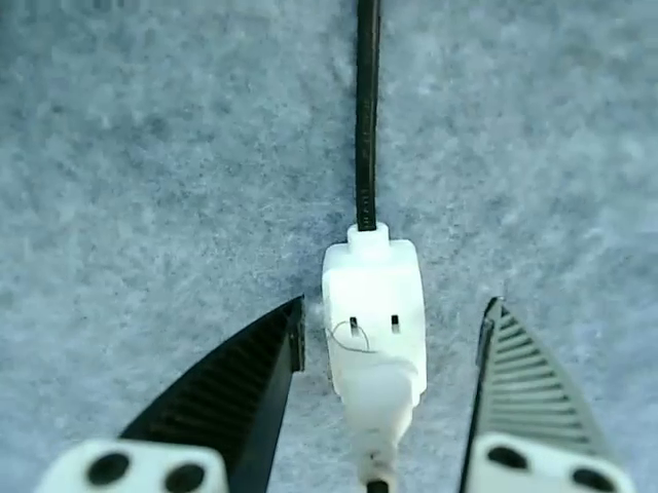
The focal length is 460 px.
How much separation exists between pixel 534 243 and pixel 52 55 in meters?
0.14

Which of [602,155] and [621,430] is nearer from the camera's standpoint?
[602,155]

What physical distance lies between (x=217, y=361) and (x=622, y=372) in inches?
5.56

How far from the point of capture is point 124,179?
13.2 cm

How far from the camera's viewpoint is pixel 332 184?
0.429 feet

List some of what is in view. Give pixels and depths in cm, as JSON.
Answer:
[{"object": "carpet", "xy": [153, 153], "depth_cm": 12.8}, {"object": "white socket", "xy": [372, 293], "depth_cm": 12.3}]

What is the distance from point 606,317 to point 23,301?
0.19 meters

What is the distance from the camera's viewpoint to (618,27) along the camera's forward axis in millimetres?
109

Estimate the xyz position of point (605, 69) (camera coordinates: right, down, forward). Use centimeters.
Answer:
(6.8, -4.3, 11.4)

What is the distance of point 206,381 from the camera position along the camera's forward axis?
96mm

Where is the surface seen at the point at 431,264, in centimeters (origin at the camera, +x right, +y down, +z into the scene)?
(3.2, 0.6, 14.3)

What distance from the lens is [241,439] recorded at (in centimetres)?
8.4

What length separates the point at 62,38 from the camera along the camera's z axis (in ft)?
0.38

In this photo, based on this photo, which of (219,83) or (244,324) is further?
(244,324)

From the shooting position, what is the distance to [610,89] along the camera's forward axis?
11.6 centimetres

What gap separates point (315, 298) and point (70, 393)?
0.10 meters

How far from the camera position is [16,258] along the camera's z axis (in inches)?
5.78

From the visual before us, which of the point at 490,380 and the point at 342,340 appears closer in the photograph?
the point at 490,380
